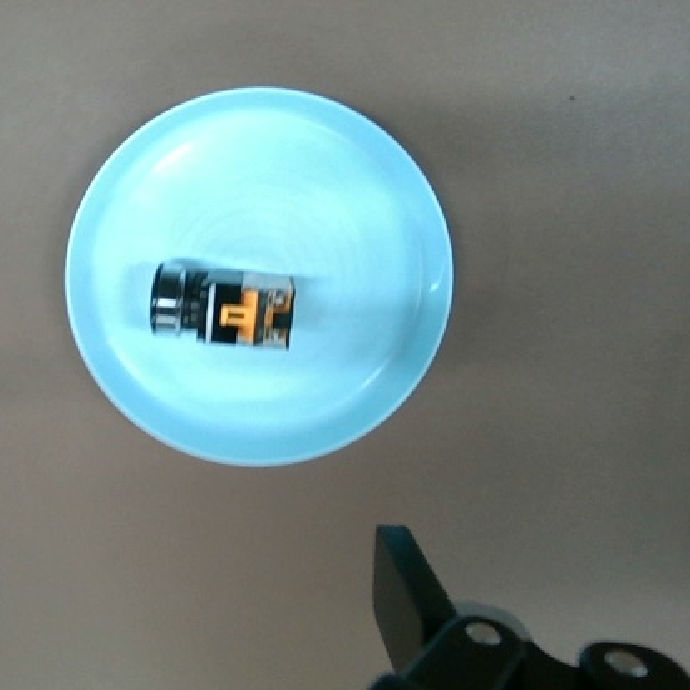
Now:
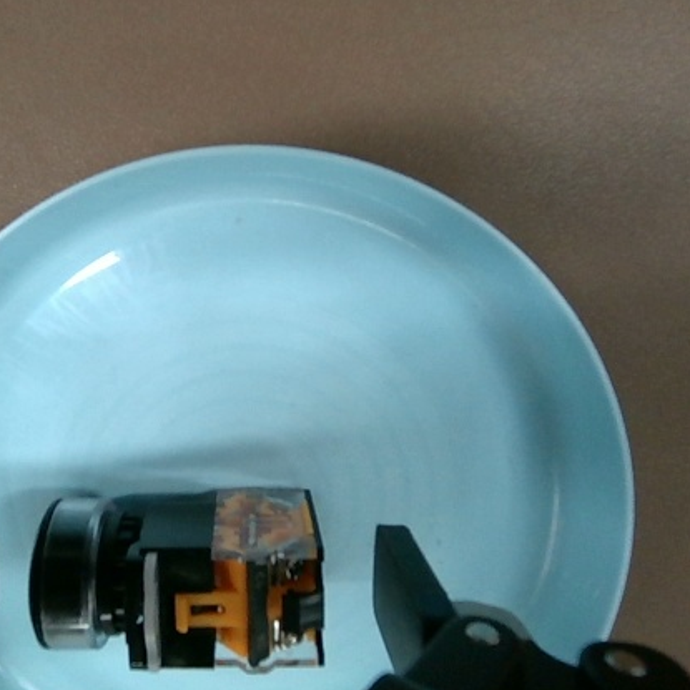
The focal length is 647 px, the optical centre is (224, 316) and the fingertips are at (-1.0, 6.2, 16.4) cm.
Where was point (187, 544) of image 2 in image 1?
[230, 283]
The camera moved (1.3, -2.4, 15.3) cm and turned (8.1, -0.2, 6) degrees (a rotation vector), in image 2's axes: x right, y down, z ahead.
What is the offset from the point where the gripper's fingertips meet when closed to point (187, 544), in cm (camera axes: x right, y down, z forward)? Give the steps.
In image 1: (230, 283)
Lens distortion: small
Corrected for the turn = (230, 283) rotated by (-8.1, 0.2, -6) degrees = (234, 374)
Shift in y = 374 - 544 = -170 px
Pixels from centre = 374 - 316 = 58 px
Depth = (focal length · move down - pixels from centre · move ahead) / shift = (647 · (-2.4) - 58 · 15.3) / (-170) = (-1552.8 - 887.4) / (-170) = -2440.2 / (-170) = 14.4 cm
Right of the camera = (x - centre x) · depth / focal length = (187 - 224) · 14.4 / 647 = -0.8 cm
Down from the camera = (y - centre y) · depth / focal length = (544 - 316) · 14.4 / 647 = 5.1 cm
From the fingertips = (right, down, depth) - fingertips = (-0.8, 5.1, 14.4) - (-1.0, 6.2, 16.4) = (0.2, -1.1, -2.0) cm
Between the fingers? maybe
